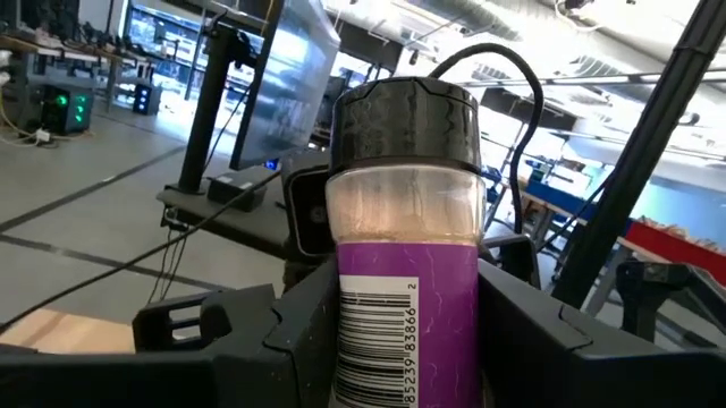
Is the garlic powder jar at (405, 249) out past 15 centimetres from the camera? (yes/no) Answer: No
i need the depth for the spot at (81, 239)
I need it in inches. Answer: 88.5 inches
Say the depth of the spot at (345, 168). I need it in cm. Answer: 9.4 centimetres
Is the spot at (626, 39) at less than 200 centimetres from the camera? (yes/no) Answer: No
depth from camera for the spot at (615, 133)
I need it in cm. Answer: 472.8 centimetres
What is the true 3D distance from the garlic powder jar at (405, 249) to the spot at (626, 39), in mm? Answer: 4598 millimetres
